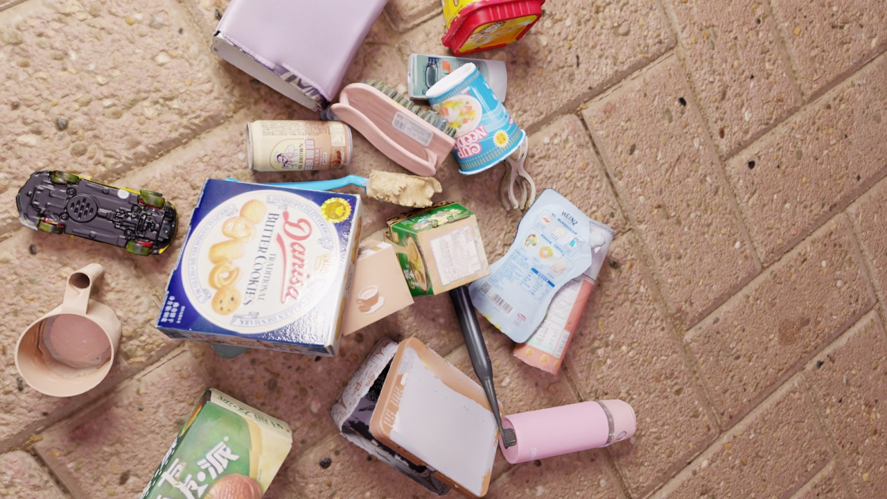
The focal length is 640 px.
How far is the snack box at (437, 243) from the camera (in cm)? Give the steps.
Endpoints: (398, 260), (480, 235)
Actual size ≈ 10.8 cm
Apparent size = sqrt((480 - 398)^2 + (260 - 235)^2) = 86 px
Distance from the camera = focal length * actual size / apparent size = 640 * 10.8 / 86 = 80.4 cm
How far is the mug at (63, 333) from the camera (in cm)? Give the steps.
Endpoints: (104, 270), (19, 373)
Actual size ≈ 13.9 cm
Apparent size = sqrt((104 - 19)^2 + (373 - 270)^2) = 134 px
Distance from the camera = focal length * actual size / apparent size = 640 * 13.9 / 134 = 66.4 cm
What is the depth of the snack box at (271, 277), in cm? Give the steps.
Endpoints: (176, 260), (351, 282)
Actual size ≈ 18.9 cm
Apparent size = sqrt((351 - 176)^2 + (282 - 260)^2) = 176 px
Distance from the camera = focal length * actual size / apparent size = 640 * 18.9 / 176 = 68.7 cm
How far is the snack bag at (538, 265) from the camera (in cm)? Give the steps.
Endpoints: (580, 210), (492, 324)
Actual size ≈ 19.2 cm
Apparent size = sqrt((580 - 492)^2 + (324 - 210)^2) = 144 px
Distance from the camera = focal length * actual size / apparent size = 640 * 19.2 / 144 = 85.3 cm
